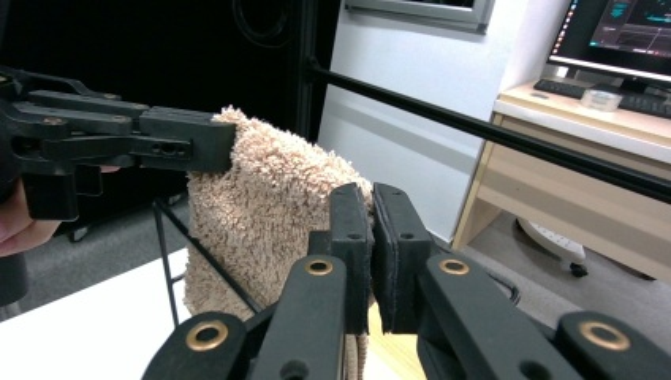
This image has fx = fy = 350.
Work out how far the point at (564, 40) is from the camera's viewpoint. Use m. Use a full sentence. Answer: The camera sees the point at (564, 40) at a depth of 1.335 m.
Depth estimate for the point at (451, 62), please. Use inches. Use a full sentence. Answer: Relative to the camera, the point at (451, 62) sits at a depth of 48.6 in.
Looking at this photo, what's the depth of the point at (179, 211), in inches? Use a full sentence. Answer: The distance between the lens and the point at (179, 211) is 66.6 in.
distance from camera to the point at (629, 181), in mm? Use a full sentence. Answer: The distance from the camera to the point at (629, 181) is 751 mm.
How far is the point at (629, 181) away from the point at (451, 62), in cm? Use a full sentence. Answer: Between the point at (629, 181) and the point at (451, 62), the distance is 69.2 cm.
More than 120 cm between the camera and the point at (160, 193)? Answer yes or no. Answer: Yes.
